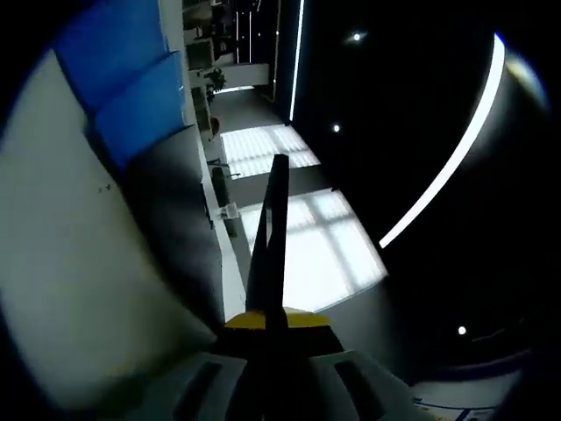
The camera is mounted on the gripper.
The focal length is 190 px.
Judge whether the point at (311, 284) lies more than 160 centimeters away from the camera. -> Yes
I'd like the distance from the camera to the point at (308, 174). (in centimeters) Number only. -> 346.5
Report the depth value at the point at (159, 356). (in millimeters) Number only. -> 84
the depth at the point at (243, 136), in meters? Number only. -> 4.271
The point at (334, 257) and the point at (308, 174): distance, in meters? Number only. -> 1.728
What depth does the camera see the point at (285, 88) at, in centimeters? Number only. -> 450.8
